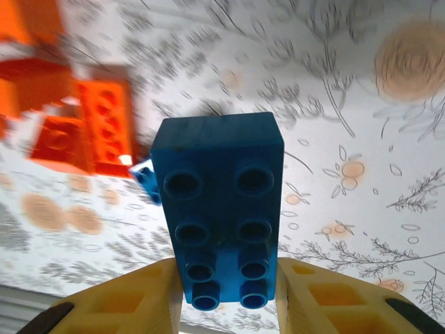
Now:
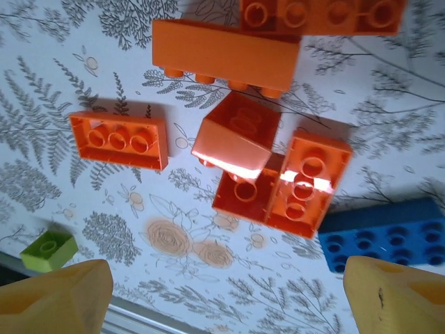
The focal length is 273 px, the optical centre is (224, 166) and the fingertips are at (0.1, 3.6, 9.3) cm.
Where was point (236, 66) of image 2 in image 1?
out of view
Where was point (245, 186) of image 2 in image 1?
[60, 137]
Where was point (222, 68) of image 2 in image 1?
out of view
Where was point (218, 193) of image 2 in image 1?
[37, 147]
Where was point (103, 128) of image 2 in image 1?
out of view
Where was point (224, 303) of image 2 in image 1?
[114, 272]
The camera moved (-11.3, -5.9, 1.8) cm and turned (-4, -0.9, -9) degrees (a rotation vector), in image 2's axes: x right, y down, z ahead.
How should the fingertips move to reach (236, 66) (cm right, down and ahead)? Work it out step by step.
Match in image 1: out of view, so can't triangulate
Estimated depth ~ 11.5 cm
Right of the camera = (x - centre x) * depth / focal length = (236 - 224) * 11.5 / 273 = 0.5 cm
Down from the camera = (y - centre y) * depth / focal length = (66 - 166) * 11.5 / 273 = -4.2 cm
From the fingertips = (right, down, depth) - fingertips = (0.5, -4.2, 11.5) - (0.1, 3.6, 9.3) = (0.4, -7.8, 2.2) cm
Between the fingers? no
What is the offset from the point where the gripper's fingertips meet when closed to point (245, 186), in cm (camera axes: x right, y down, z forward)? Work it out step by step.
Match in image 1: (60, 137)
Lens distortion: small
Without the rotation = (60, 137) rotated by (4, 0.9, 9) degrees = (72, 93)
Shift in x = 72 - 245 = -173 px
Pixels from centre = 72 - 224 = -152 px
Depth = (focal length * move right - pixels from centre * move ahead) / shift = (273 * (-11.3) - (-152) * 1.8) / (-173) = (-3084.9 - (-273.6)) / (-173) = -2811.3 / (-173) = 16.3 cm
Right of the camera = (x - centre x) * depth / focal length = (245 - 224) * 16.3 / 273 = 1.3 cm
Down from the camera = (y - centre y) * depth / focal length = (186 - 166) * 16.3 / 273 = 1.2 cm
From the fingertips = (right, down, depth) - fingertips = (1.3, 1.2, 16.3) - (0.1, 3.6, 9.3) = (1.2, -2.4, 7.0) cm
Between the fingers? no
